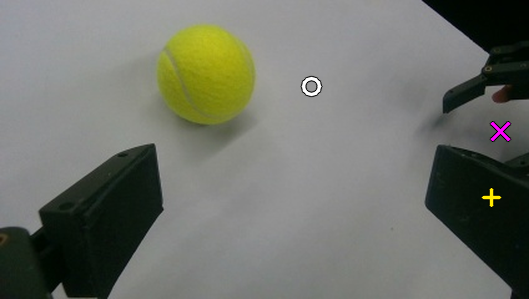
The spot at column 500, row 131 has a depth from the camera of 32.3 cm.
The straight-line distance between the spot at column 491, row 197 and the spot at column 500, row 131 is 33.9 cm.
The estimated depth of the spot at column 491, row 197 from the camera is 7.1 cm.
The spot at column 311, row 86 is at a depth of 26.3 cm.
